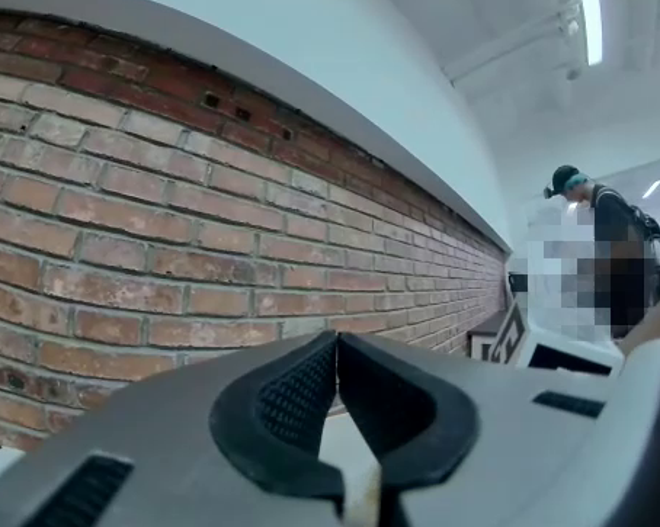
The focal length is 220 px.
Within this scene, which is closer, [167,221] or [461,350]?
[167,221]

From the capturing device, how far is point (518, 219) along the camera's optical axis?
7.772ft

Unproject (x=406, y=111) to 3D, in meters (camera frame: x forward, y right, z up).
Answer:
(0.669, 0.289, 0.563)

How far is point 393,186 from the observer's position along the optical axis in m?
0.795

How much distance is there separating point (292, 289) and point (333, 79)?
519 mm

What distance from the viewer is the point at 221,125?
0.386 metres

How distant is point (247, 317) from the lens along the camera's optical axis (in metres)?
0.417

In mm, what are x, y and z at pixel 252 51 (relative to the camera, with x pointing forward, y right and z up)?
(298, -160, 411)

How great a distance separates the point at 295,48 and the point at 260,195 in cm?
35.7

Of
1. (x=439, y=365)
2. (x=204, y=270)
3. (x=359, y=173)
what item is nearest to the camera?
(x=439, y=365)

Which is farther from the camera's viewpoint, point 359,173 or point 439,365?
point 359,173

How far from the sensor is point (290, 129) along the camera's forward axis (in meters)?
0.500

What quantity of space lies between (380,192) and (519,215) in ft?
9.491

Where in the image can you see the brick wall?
(89, 262)

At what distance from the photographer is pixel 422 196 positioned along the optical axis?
95.9 cm

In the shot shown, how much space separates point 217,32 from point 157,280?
18.42 inches

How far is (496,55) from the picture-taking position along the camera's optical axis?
1.039 metres

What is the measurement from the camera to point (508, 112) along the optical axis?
1.967 meters
